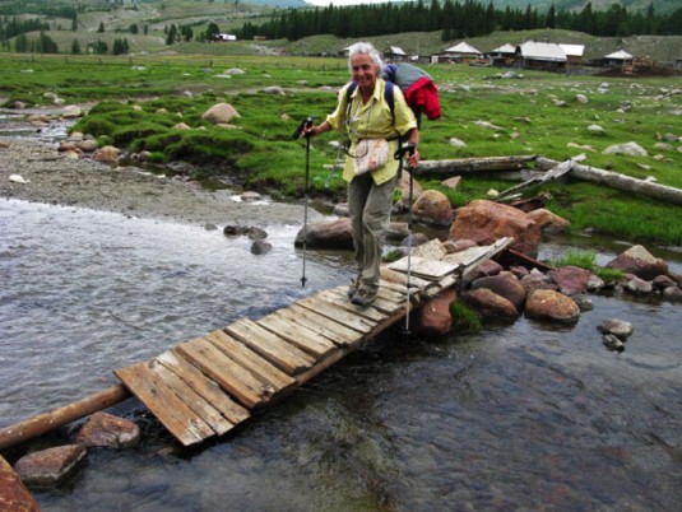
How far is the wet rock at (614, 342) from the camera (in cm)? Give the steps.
Edge pixels: (602, 335), (624, 350)
True span: about 43.2 cm
Span in pixels = sqrt((624 - 602)^2 + (350 - 335)^2) = 27 px
Focal length: about 580 px
Depth = focal length * true span / span in pixels = 580 * 43.2 / 27 = 928.0 cm
